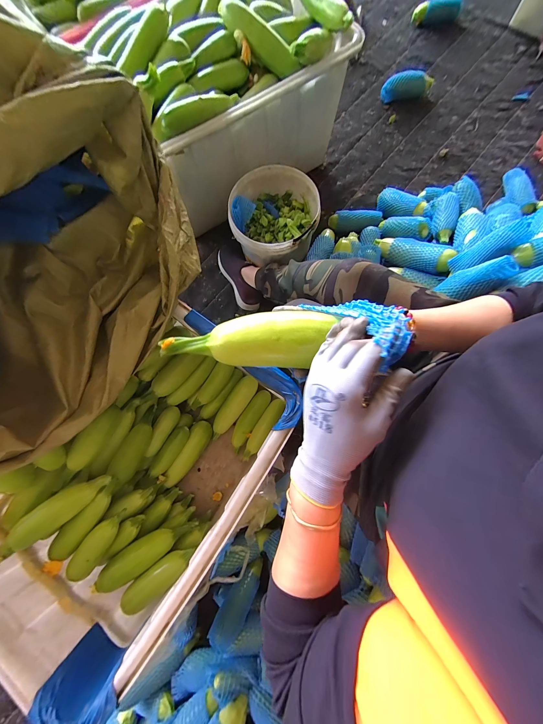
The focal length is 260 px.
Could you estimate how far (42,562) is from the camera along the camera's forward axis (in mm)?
587

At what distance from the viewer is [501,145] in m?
0.973

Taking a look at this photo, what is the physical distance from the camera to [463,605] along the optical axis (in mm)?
158

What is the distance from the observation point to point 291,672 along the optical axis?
0.246 m

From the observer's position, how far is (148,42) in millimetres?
668

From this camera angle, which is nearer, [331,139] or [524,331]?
[524,331]

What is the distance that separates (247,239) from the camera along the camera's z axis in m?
0.699

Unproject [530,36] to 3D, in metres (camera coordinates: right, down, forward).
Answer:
(1.077, -1.352, 1.075)

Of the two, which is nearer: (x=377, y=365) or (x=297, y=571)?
(x=377, y=365)

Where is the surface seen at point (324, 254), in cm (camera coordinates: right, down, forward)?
(17.1, -34.8, 84.1)

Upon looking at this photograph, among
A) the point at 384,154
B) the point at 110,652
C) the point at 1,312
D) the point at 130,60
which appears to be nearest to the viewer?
the point at 1,312

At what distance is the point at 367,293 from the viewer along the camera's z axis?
466 millimetres

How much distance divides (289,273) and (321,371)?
1.472ft

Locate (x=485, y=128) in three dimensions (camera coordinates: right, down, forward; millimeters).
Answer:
(799, -870, 964)

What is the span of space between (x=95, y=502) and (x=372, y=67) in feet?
6.053

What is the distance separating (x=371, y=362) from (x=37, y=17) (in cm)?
140.1

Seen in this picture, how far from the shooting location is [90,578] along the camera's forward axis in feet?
2.053

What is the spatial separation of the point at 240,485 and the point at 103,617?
18.86 inches

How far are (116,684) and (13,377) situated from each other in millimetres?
547

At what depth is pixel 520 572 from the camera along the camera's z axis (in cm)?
15.4

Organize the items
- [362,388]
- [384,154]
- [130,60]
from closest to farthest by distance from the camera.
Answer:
[362,388] → [130,60] → [384,154]

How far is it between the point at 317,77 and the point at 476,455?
95.4 centimetres

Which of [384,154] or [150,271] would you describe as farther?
[384,154]
